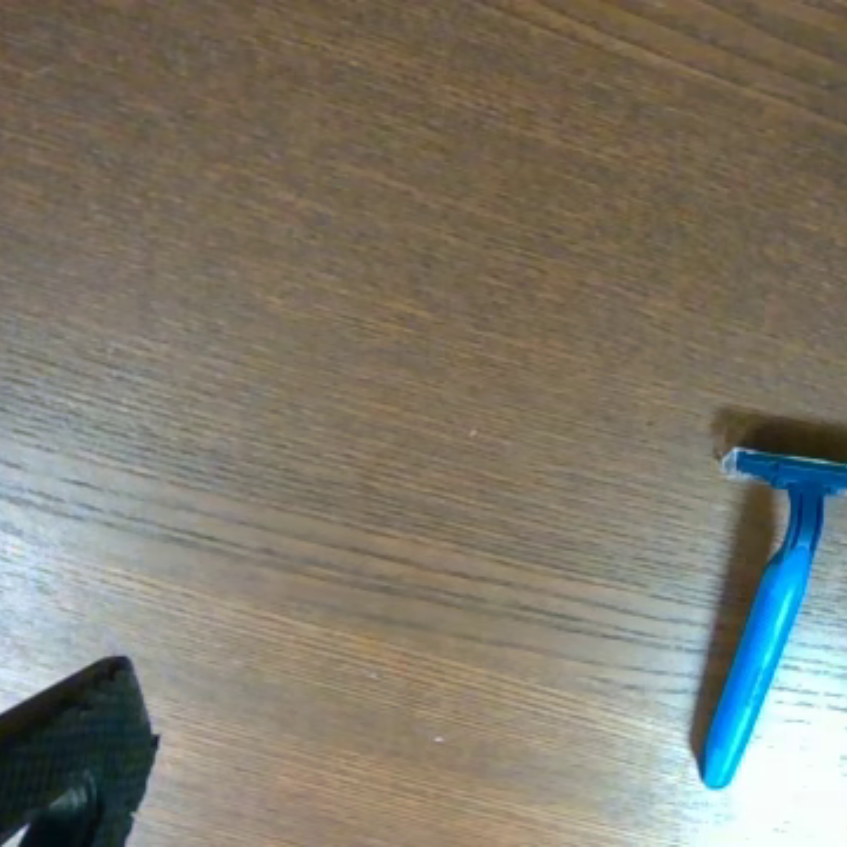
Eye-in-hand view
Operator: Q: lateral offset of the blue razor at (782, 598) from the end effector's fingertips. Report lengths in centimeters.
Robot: right 7.2
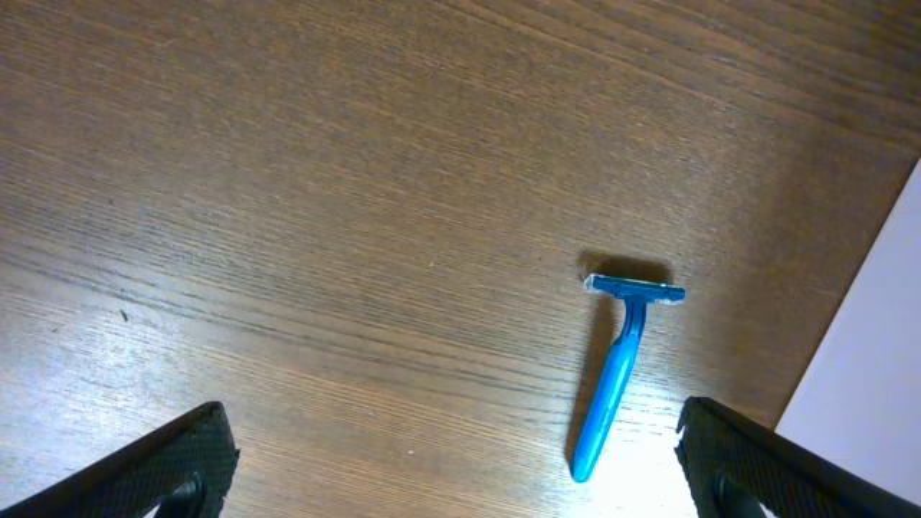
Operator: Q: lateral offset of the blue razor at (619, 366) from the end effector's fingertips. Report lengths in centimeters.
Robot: right 7.2
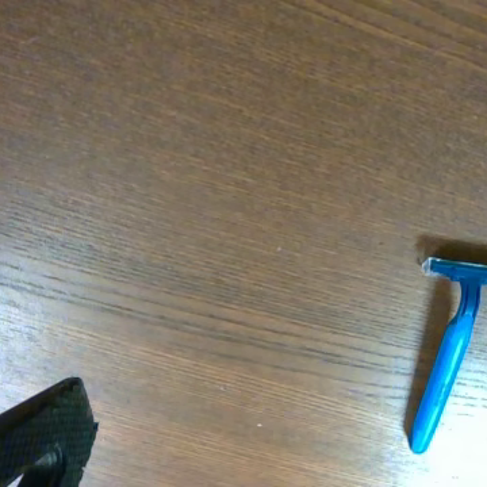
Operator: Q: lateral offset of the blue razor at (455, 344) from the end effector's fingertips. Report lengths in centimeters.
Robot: right 7.2
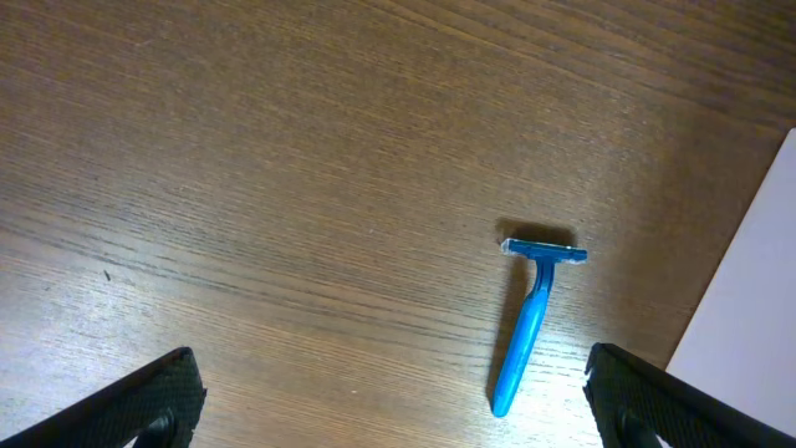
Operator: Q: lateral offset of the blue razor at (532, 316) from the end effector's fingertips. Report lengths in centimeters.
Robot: right 7.1
